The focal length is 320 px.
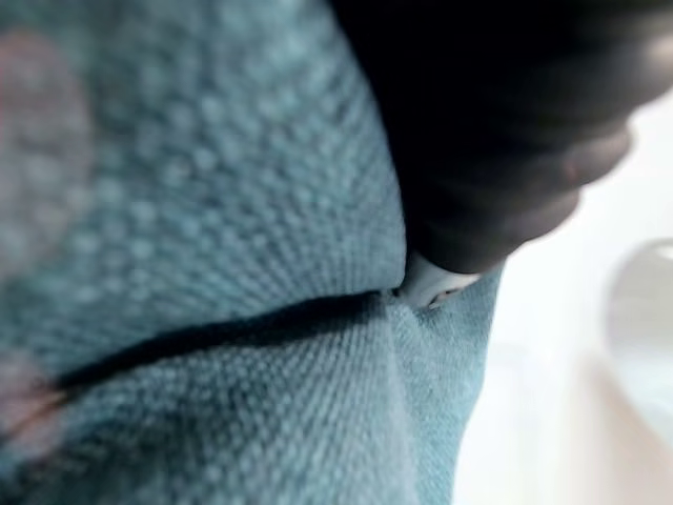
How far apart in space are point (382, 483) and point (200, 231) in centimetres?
6.0

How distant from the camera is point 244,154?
0.045m

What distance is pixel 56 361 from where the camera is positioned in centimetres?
4.4

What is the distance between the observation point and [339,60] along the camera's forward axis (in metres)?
0.046

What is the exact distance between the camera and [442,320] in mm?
106

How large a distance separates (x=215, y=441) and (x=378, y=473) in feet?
0.115

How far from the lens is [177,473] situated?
43 millimetres

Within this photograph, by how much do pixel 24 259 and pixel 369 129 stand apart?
0.051m

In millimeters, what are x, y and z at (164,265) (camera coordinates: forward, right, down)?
(46, -26, 0)

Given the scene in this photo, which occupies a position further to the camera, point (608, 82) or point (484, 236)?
point (484, 236)

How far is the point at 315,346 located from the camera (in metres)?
0.065

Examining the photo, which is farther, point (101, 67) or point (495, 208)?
point (495, 208)

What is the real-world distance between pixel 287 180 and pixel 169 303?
0.087 ft

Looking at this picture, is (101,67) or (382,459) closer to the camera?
(101,67)

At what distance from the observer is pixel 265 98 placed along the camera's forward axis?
4.3cm

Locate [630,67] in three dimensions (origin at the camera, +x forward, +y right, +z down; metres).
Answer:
(0.045, 0.040, -0.027)

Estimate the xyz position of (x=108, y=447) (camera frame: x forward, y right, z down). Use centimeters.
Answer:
(4.3, -3.2, 2.5)

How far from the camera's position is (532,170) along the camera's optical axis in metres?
0.058

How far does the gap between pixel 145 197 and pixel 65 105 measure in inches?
0.50

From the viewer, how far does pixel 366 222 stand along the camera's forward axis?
0.211ft

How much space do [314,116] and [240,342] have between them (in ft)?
0.139
